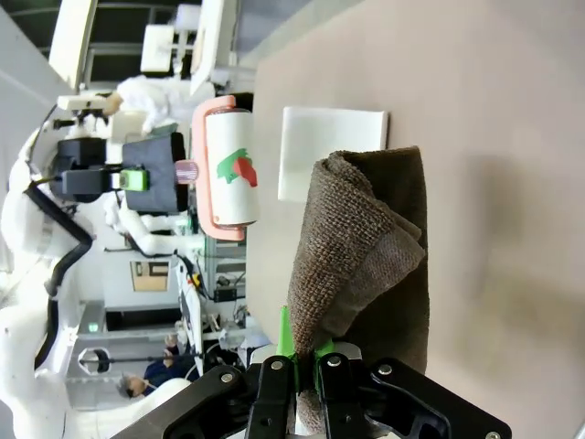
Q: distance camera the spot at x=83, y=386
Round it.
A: Around 3.3 m.
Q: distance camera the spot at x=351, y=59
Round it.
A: Around 0.4 m.
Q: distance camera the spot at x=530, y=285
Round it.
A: Around 0.2 m.
